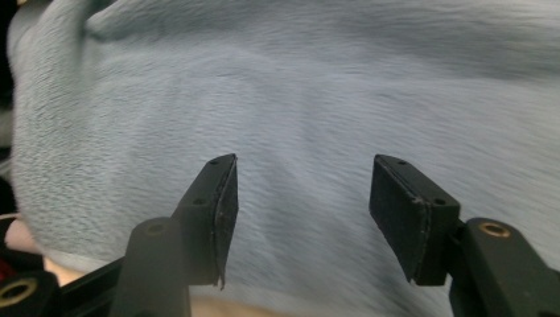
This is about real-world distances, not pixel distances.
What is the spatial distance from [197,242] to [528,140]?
18.2 cm

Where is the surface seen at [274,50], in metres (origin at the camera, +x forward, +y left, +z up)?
(0.217, 0.004, 0.081)

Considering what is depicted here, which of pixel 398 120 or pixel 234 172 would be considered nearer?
pixel 234 172

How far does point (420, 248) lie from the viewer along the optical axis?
73 mm

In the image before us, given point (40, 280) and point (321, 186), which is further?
point (321, 186)

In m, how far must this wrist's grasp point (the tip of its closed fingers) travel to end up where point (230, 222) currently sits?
0.035

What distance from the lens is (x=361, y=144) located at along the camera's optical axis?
0.176 meters

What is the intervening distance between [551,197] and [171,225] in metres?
0.180

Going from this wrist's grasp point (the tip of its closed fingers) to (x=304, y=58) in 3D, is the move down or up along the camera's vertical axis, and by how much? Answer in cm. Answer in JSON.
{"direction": "up", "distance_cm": 7.9}

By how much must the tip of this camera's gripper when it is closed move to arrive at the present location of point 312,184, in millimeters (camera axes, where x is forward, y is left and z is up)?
(57, -10, -9)

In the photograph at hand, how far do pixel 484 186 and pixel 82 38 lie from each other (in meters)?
0.307

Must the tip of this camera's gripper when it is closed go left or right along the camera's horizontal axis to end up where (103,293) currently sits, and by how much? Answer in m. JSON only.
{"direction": "left", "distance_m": 0.048}

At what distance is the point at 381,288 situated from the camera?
0.144 m

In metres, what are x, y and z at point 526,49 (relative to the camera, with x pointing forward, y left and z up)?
(0.166, -0.144, 0.063)

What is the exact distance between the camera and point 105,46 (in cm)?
23.7

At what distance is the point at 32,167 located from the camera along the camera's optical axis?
19.3 centimetres

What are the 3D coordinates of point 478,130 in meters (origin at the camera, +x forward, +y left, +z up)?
(0.167, -0.117, 0.016)

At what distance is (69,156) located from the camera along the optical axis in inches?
7.83

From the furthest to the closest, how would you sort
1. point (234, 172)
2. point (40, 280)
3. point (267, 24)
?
point (267, 24) → point (234, 172) → point (40, 280)

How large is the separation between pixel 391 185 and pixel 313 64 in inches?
5.58

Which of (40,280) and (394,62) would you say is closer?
(40,280)

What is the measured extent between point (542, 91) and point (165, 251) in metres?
0.212

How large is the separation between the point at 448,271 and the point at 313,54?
0.173 meters

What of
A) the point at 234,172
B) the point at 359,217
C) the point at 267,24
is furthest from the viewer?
the point at 267,24

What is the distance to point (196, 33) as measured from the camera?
22.8 cm

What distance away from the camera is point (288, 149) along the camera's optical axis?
0.182 m

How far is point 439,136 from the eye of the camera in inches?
6.72
